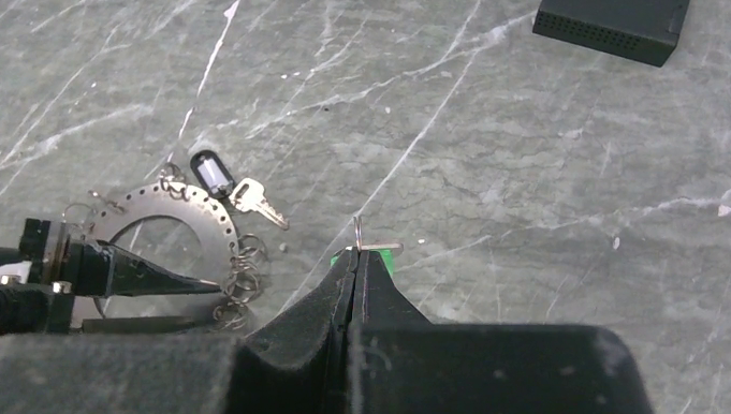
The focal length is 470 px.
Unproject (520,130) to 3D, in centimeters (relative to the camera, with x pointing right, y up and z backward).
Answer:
(11.4, 5.7, -33.9)

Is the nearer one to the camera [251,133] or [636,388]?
[636,388]

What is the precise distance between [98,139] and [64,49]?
0.111m

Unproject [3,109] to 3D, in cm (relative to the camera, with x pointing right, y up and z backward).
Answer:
(-32.0, 8.6, -41.8)

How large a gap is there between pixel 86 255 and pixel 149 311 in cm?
15.1

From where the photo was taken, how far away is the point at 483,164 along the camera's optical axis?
33.4 cm

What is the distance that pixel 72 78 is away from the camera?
16.45 inches

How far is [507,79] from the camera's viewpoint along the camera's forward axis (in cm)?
35.4

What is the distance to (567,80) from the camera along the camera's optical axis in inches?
13.64

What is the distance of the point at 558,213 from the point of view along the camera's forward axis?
31.5 cm

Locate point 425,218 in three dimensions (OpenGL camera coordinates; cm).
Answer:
(4.3, -0.8, -32.8)

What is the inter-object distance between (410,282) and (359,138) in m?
0.117

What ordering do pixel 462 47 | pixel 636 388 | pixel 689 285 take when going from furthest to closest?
pixel 462 47 > pixel 689 285 > pixel 636 388

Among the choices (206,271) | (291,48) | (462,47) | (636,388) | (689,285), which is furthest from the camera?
(291,48)

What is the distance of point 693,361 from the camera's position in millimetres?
274

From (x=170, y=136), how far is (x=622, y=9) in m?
0.362

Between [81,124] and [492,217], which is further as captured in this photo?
[81,124]

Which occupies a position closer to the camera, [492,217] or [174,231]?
[492,217]

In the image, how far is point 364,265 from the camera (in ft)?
0.421

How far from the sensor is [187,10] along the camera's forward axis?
1.393 feet

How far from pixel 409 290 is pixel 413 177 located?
0.082m

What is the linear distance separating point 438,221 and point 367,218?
0.050 m

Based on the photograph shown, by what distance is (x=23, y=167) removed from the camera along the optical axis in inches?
15.50
